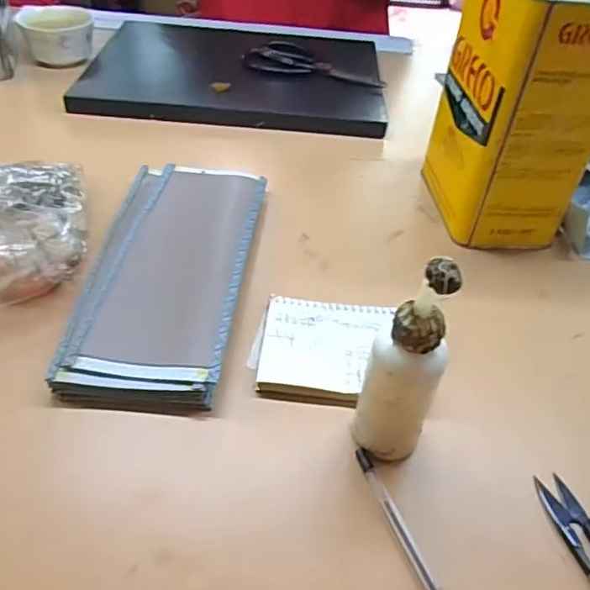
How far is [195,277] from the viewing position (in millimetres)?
501

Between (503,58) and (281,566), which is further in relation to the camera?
(503,58)

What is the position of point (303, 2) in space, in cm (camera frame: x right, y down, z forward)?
(1.6, -52.8, 103.8)

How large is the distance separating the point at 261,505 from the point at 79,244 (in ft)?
0.912

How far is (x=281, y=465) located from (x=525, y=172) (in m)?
0.335

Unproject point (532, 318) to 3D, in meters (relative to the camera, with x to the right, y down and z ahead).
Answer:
(0.214, 0.021, 0.517)

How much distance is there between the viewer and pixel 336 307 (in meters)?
0.478

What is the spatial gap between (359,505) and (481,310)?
228mm

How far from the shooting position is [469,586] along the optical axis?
13.12 inches

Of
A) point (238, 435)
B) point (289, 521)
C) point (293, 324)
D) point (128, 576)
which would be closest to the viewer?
point (128, 576)

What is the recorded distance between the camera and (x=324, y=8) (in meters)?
1.042

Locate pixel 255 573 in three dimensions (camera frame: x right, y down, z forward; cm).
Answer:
(-2.3, 16.2, 33.3)

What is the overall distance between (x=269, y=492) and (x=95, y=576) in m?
0.112

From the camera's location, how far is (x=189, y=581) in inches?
12.87

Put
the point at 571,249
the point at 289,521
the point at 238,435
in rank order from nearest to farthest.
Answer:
the point at 289,521, the point at 238,435, the point at 571,249

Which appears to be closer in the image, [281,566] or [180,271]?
[281,566]

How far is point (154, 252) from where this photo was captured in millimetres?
509

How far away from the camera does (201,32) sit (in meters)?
0.887

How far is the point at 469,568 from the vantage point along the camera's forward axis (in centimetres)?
34.1

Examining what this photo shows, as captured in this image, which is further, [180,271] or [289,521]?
[180,271]

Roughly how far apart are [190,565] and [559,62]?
44.5 centimetres

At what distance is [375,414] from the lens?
36.4 cm

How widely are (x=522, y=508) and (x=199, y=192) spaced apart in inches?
15.90
